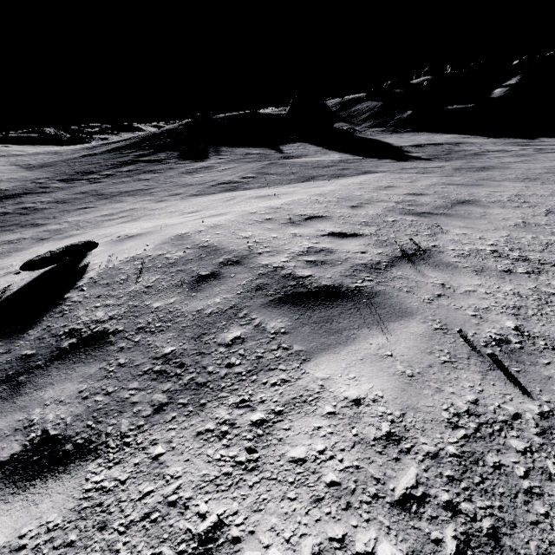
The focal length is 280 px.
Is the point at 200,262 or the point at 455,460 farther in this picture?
the point at 200,262

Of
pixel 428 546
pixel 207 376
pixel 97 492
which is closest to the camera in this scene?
pixel 428 546

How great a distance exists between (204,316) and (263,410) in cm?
123

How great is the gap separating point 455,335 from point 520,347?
44 cm

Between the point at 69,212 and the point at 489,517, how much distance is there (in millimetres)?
14817

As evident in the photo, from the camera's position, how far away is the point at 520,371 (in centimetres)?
192

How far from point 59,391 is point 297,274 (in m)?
2.40

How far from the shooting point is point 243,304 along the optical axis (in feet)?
9.34

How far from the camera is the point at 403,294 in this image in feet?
9.08

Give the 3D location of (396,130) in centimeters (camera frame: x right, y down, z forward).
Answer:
(2365, -2915, 5503)

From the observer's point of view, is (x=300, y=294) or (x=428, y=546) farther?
(x=300, y=294)

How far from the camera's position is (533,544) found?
1.15 m

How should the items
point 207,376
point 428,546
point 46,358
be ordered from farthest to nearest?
point 46,358 > point 207,376 > point 428,546

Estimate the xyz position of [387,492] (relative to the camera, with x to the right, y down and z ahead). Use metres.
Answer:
(0.52, 1.02, 1.31)

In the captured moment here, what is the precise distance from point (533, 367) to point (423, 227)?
3398 millimetres

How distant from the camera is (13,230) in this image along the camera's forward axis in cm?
1036

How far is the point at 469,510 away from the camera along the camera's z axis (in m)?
1.25

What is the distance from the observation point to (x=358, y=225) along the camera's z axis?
497 cm

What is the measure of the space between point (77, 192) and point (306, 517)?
18.2 m

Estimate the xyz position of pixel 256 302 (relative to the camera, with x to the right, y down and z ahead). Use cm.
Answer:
(-22, 25, 286)

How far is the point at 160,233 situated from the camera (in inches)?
187

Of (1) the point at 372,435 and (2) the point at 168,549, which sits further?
(1) the point at 372,435

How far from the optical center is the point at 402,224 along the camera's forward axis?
506 cm
